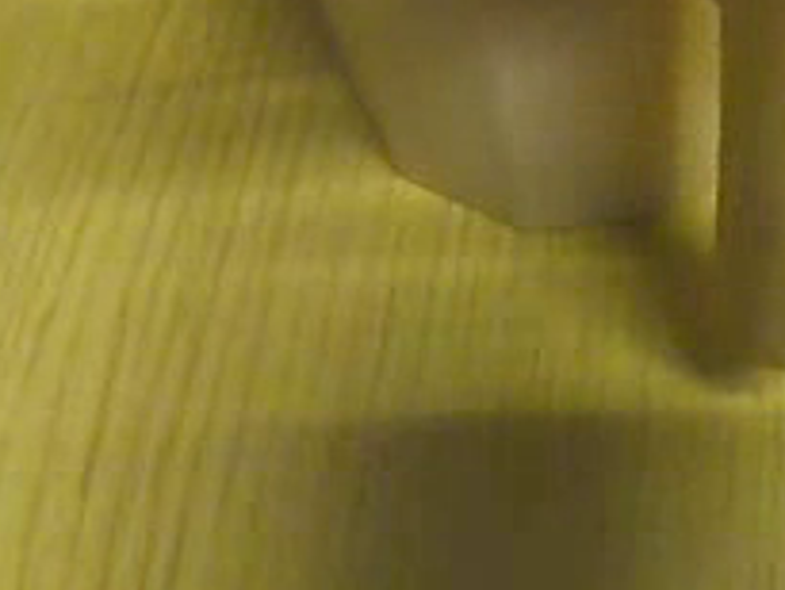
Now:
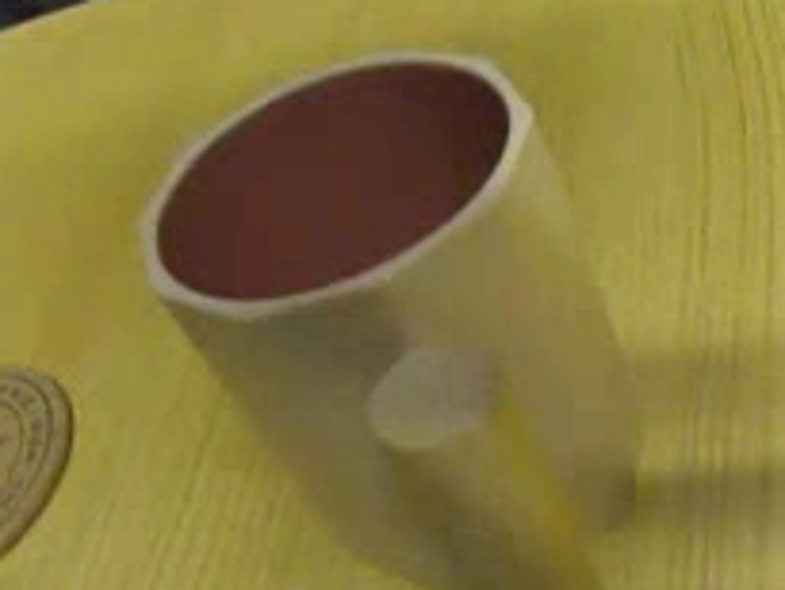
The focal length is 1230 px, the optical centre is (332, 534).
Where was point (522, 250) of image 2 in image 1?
out of view
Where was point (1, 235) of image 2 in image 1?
out of view
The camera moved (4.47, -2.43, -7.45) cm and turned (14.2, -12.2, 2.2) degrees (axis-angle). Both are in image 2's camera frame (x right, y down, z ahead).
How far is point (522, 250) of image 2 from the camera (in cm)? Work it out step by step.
Same point in image 1: out of view, so can't triangulate
Depth by eye ≈ 19.3 cm
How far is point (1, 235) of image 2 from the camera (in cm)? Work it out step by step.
Same point in image 1: out of view, so can't triangulate
Depth by eye ≈ 45.3 cm
